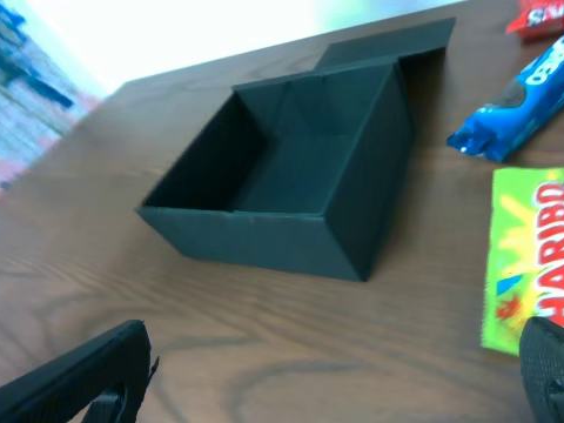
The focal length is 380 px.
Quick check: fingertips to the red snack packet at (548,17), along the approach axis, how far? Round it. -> Roughly 0.36 meters.
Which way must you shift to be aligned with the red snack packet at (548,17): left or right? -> Right.
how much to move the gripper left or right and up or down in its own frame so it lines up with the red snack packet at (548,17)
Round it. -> 0.22 meters right and 0.09 meters up.
